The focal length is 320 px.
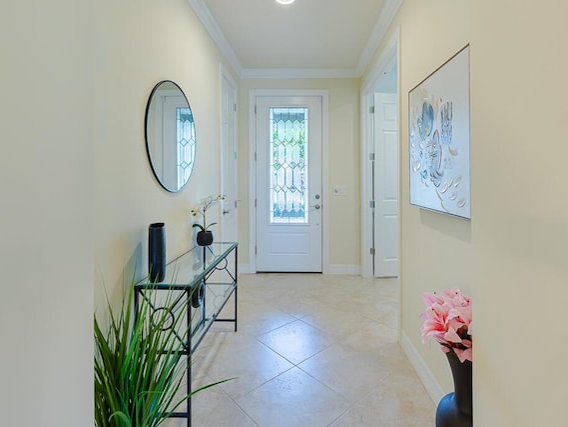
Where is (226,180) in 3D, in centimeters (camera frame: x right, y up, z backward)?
(-64, 36, -347)

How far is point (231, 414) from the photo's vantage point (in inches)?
64.6

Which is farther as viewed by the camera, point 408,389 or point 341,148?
point 341,148

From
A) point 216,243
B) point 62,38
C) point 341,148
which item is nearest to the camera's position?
point 62,38

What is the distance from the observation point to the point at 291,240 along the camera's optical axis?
13.9 feet

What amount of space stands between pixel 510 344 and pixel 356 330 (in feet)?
6.28

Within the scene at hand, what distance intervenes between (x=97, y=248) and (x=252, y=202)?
116 inches

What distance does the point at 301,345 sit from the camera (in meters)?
2.35

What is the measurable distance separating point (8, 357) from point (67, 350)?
153 mm

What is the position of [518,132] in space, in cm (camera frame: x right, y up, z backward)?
(56, 19, -75)

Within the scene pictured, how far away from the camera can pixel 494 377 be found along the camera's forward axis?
0.86 meters

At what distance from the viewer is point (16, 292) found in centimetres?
53

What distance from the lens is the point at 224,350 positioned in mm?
2275

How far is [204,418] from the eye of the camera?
5.29 ft

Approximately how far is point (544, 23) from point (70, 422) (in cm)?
131

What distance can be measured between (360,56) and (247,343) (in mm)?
3200

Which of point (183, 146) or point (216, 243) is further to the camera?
point (216, 243)

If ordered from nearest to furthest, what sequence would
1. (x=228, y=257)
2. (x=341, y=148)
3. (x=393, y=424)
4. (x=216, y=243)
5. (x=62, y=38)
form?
(x=62, y=38) < (x=393, y=424) < (x=216, y=243) < (x=228, y=257) < (x=341, y=148)

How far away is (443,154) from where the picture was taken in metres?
1.58

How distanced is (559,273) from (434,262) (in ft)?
3.83

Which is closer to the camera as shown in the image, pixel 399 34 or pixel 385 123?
pixel 399 34

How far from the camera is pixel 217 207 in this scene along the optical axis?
3.15 metres

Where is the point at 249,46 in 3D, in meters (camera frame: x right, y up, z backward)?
(-0.37, 1.76, -3.33)
